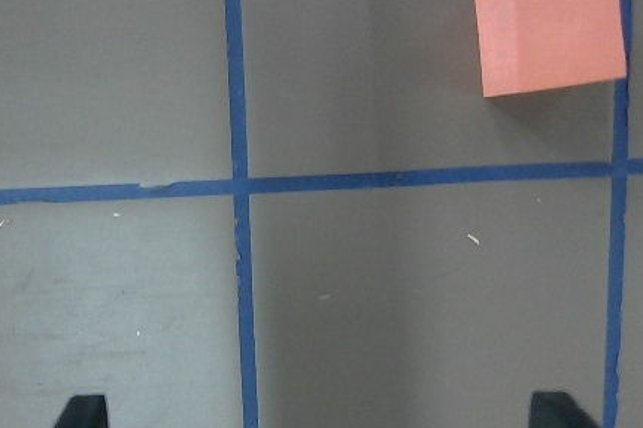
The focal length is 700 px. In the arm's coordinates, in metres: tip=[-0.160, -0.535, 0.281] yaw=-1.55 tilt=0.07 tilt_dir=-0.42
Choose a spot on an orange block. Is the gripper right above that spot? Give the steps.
Orange block: at (548, 20)
Spot straight below the gripper: (283, 233)
Offset right in the picture ≈ 0.141 m
Offset up in the picture ≈ 0.120 m
Picture right, in the arm's axes = (cos(yaw), sin(yaw)) = (cos(-1.55), sin(-1.55)) = (0.021, -1.000)
Picture up, in the arm's axes = (-sin(yaw), cos(yaw)) = (1.000, 0.021)
Move = offset right × picture right + offset up × picture up = 0.141 × (0.021, -1.000) + 0.120 × (1.000, 0.021) = (0.123, -0.138) m
Target = tip + move = (-0.160, -0.535) + (0.123, -0.138) = (-0.037, -0.673) m
Distance to move = √(0.123² + (-0.138)²) = 0.185 m
Lined up (within 0.02 m)? 0.185 ≥ 0.02, so no
